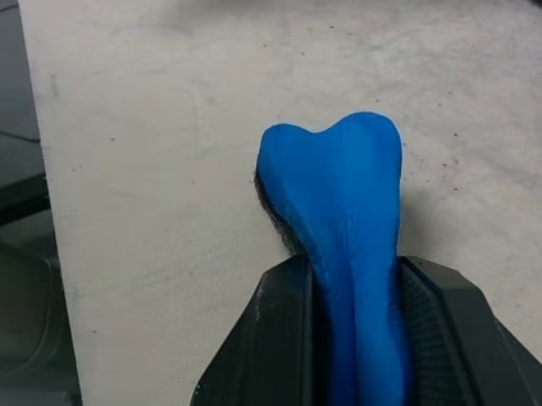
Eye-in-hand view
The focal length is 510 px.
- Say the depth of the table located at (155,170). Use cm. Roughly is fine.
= 14
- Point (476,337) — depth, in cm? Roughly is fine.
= 7
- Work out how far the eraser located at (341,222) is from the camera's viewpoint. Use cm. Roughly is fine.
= 10
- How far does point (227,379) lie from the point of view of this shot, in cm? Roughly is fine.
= 7
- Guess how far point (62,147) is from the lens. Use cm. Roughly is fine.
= 15
